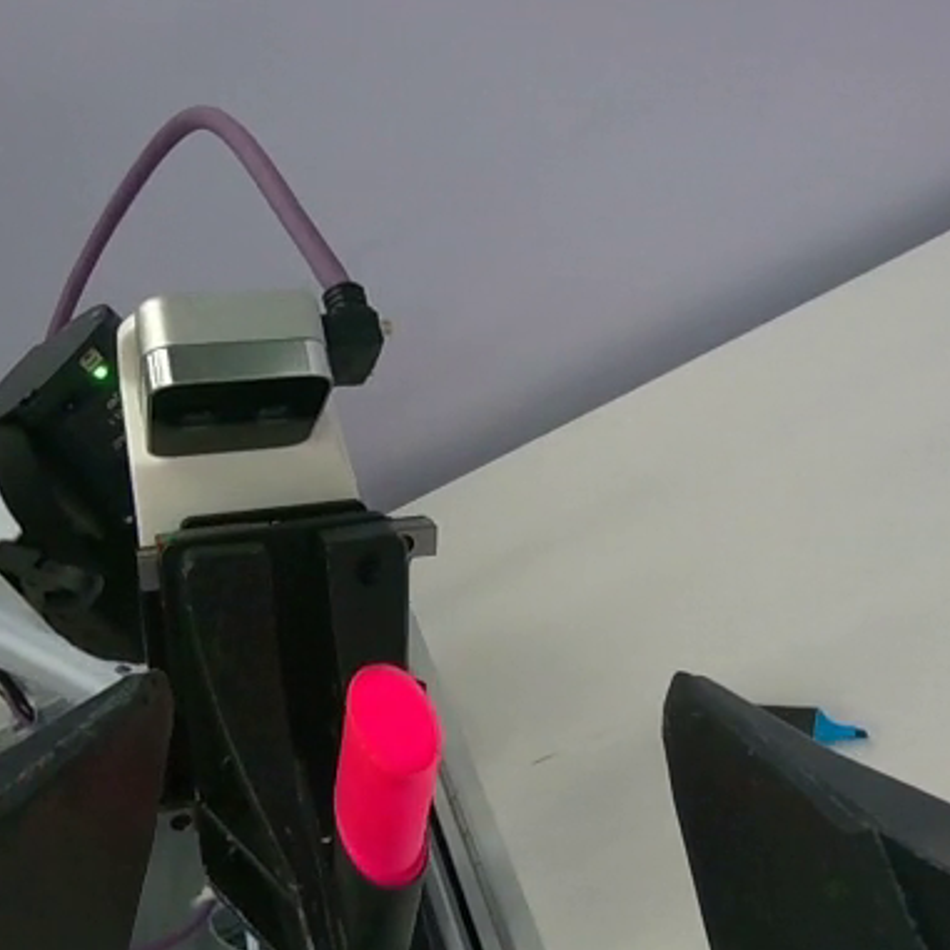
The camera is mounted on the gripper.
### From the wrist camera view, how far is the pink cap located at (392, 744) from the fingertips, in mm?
26

